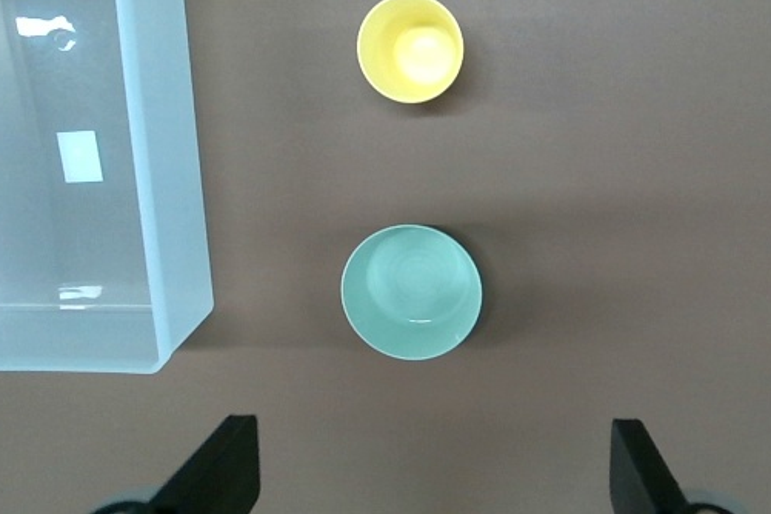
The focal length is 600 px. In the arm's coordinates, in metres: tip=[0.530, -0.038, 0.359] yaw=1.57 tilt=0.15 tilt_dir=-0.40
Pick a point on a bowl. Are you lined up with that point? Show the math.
Bowl: at (411, 291)
Going straight down, the gripper lands at: (488, 177)
Offset right in the picture ≈ -0.073 m
Offset up in the picture ≈ -0.106 m
Picture right, in the arm's axes = (cos(yaw), sin(yaw)) = (cos(1.57), sin(1.57)) = (0.001, 1.000)
Picture up, in the arm's axes = (-sin(yaw), cos(yaw)) = (-1.000, 0.001)
Move = offset right × picture right + offset up × picture up = -0.073 × (0.001, 1.000) + (-0.106) × (-1.000, 0.001) = (0.106, -0.073) m
Target = tip + move = (0.530, -0.038) + (0.106, -0.073) = (0.636, -0.111) m
Length of the move = √(0.106² + (-0.073)²) = 0.129 m
Lined up (within 0.02 m)? 0.129 ≥ 0.02, so no
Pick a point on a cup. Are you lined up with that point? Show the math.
Cup: at (411, 48)
Going straight down, the gripper lands at: (488, 177)
Offset right in the picture ≈ -0.063 m
Offset up in the picture ≈ 0.112 m
Picture right, in the arm's axes = (cos(yaw), sin(yaw)) = (cos(1.57), sin(1.57)) = (0.001, 1.000)
Picture up, in the arm's axes = (-sin(yaw), cos(yaw)) = (-1.000, 0.001)
Move = offset right × picture right + offset up × picture up = -0.063 × (0.001, 1.000) + 0.112 × (-1.000, 0.001) = (-0.112, -0.063) m
Target = tip + move = (0.530, -0.038) + (-0.112, -0.063) = (0.418, -0.101) m
Length of the move = √((-0.112)² + (-0.063)²) = 0.129 m
Lined up (within 0.02 m)? 0.129 ≥ 0.02, so no
